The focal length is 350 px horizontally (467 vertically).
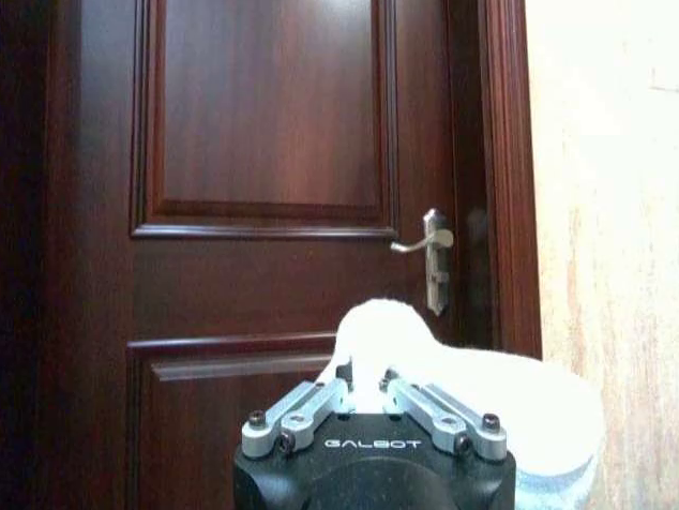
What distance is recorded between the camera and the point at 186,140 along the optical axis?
603 mm

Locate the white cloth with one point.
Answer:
(479, 393)

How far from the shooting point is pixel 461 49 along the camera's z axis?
66.5 cm

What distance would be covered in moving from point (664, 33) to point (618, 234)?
32.9cm

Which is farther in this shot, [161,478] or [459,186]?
[459,186]

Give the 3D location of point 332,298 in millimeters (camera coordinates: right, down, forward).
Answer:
(-12, 58, 634)

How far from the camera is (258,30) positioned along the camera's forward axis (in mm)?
637

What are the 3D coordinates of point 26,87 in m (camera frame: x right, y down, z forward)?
(-0.436, -0.175, 0.498)

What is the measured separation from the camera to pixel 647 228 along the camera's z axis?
651 mm

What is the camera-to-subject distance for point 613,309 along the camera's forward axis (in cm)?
62.5

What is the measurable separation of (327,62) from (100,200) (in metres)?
0.425

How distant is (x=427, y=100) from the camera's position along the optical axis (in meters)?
0.686

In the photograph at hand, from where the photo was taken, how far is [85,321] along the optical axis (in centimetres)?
55.7

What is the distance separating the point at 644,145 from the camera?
0.663 metres

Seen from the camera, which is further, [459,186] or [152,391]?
[459,186]

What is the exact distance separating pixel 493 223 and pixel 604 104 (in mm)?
297

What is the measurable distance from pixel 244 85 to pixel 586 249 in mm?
648
